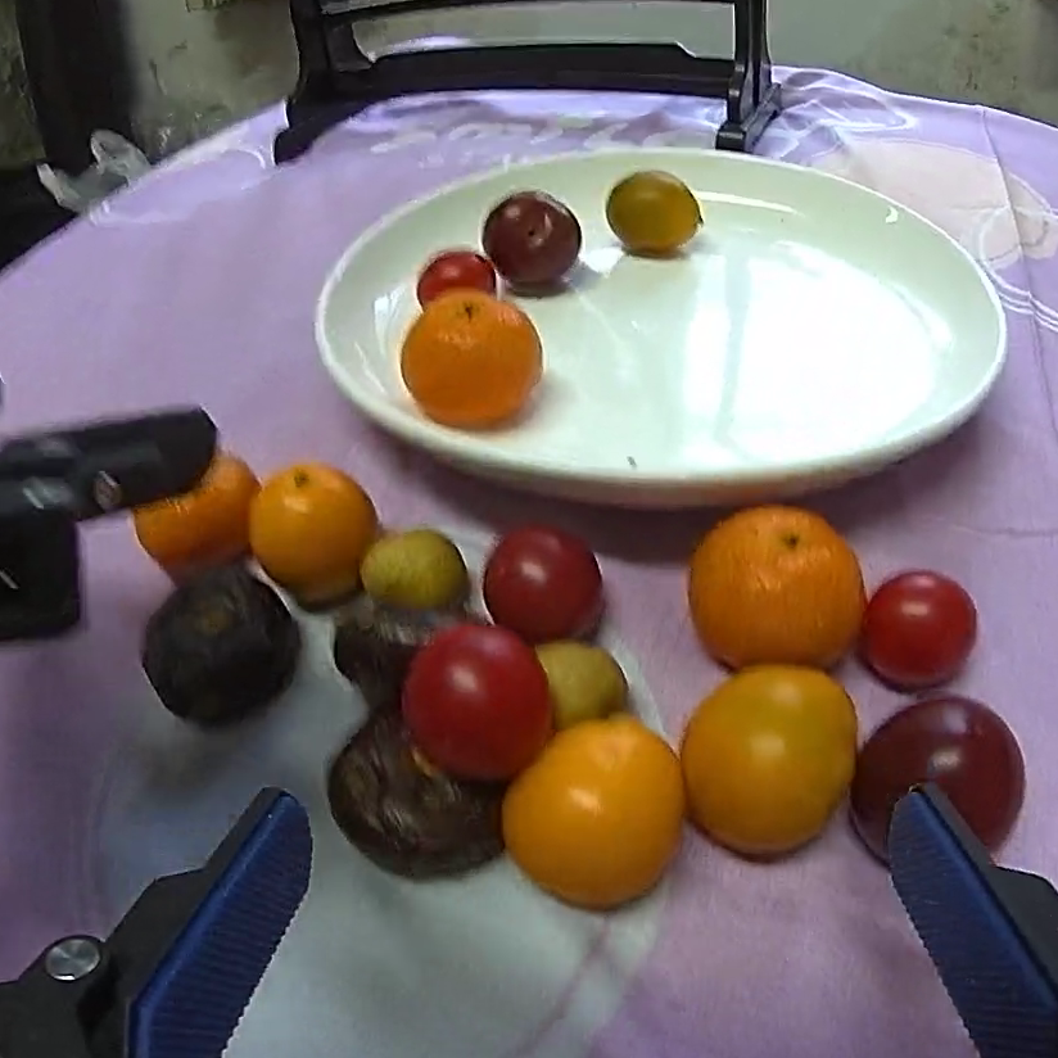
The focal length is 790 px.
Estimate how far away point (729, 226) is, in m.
0.345
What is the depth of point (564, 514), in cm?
23.7
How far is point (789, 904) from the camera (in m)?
0.157
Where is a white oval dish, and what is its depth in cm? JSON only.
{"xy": [823, 333], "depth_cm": 28.8}
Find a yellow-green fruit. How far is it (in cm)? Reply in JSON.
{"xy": [408, 570], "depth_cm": 20.2}
